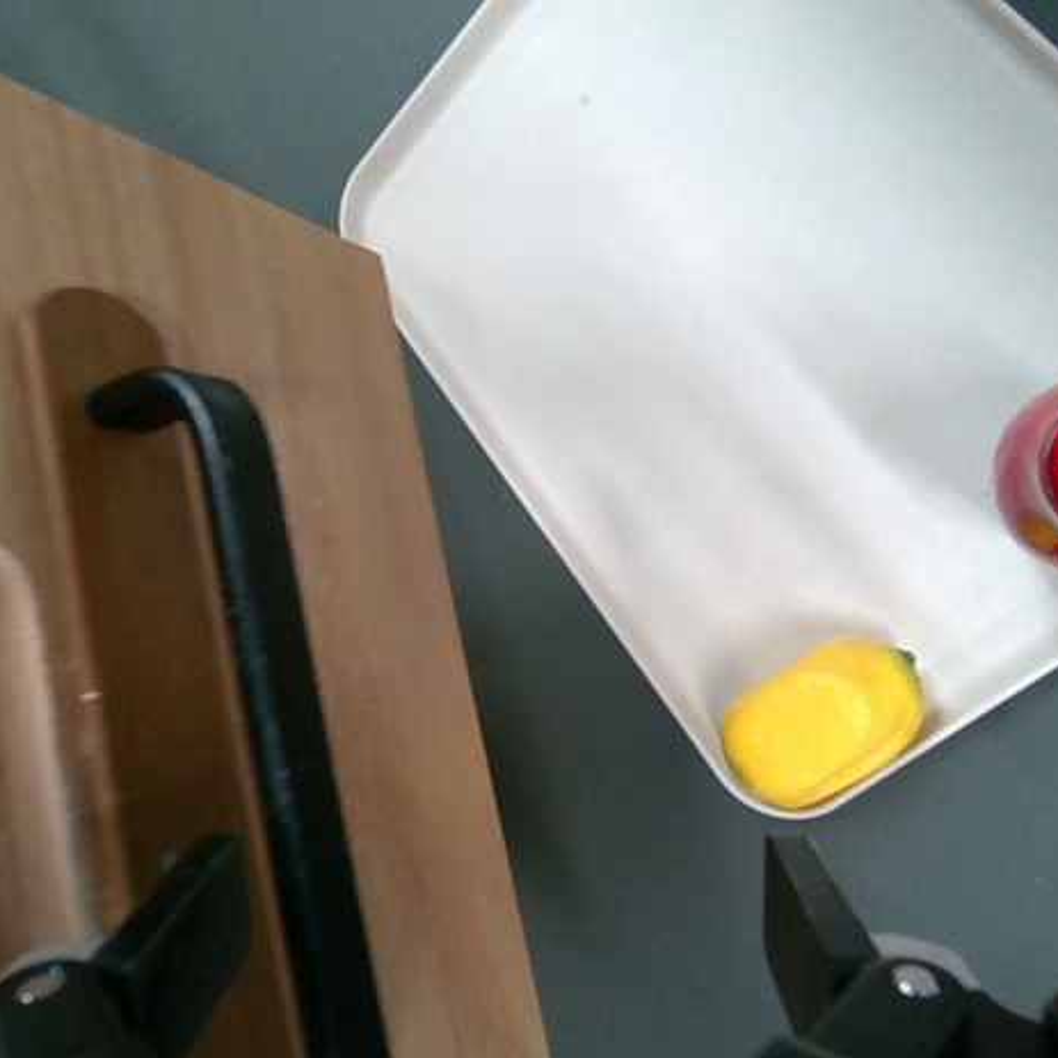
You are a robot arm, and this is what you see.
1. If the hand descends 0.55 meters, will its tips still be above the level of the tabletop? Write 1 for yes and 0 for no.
0
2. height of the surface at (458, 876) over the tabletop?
Approximately 0.195 meters
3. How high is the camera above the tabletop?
Approximately 0.370 meters
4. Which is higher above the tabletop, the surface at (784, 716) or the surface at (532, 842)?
The surface at (784, 716)
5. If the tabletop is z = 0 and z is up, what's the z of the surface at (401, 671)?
Approximately 0.198 meters
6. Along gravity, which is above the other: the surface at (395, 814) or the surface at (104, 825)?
The surface at (104, 825)
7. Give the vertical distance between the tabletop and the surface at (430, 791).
Approximately 0.199 meters
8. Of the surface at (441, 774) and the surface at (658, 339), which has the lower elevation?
The surface at (658, 339)
